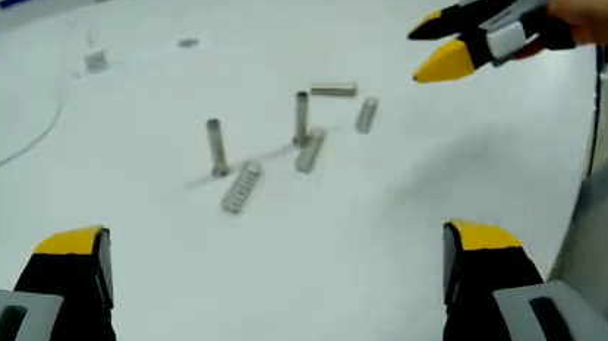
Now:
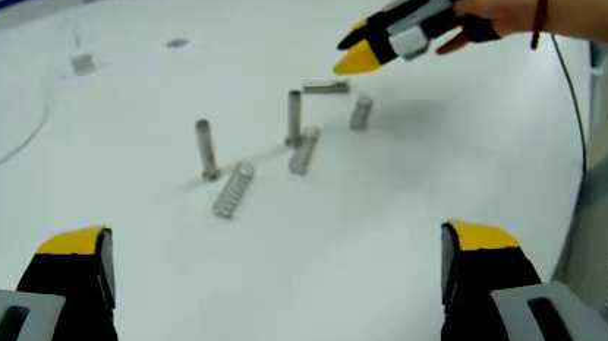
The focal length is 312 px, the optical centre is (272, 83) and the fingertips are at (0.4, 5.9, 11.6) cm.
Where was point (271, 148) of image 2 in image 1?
[279, 147]
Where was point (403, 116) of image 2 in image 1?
[408, 118]
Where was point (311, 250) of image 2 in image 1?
[315, 247]
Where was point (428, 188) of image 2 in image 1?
[431, 189]
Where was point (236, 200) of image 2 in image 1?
[244, 196]
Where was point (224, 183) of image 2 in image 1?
[233, 180]
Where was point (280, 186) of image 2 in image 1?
[287, 184]
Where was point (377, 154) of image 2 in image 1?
[382, 154]
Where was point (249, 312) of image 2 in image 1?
[253, 305]
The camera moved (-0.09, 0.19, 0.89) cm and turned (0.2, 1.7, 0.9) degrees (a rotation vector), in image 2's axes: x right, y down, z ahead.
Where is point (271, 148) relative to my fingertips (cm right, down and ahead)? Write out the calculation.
Match in image 1: (279, 147)
Lens distortion: small
Corrected for the turn = (279, 147) rotated by (-0.2, -1.7, -0.9) degrees = (271, 148)
Parallax in x = 271 − 271 = 0 px, too small to triangulate
Estimated depth ≈ 29.6 cm
Right of the camera = (x − centre x) × depth ÷ focal length = (271 − 272) × 29.6 ÷ 312 = -0.1 cm
Down from the camera = (y − centre y) × depth ÷ focal length = (148 − 83) × 29.6 ÷ 312 = 6.2 cm
Offset = (right, down, depth) − fingertips = (-0.1, 6.2, 29.6) − (0.4, 5.9, 11.6) = (-0.5, 0.3, 18.0) cm
Between the fingers? no
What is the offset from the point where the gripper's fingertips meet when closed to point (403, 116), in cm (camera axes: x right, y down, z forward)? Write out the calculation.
Match in image 1: (408, 118)
Lens distortion: small
Corrected for the turn = (408, 118) rotated by (-0.2, -1.7, -0.9) degrees = (398, 117)
Parallax in x = 398 − 403 = -5 px, too small to triangulate
Estimated depth ≈ 33.4 cm
Right of the camera ≈ 15.1 cm
Down from the camera ≈ 3.7 cm
Offset = (right, down, depth) − fingertips = (15.1, 3.7, 33.4) − (0.4, 5.9, 11.6) = (14.7, -2.2, 21.8) cm
Between the fingers? no
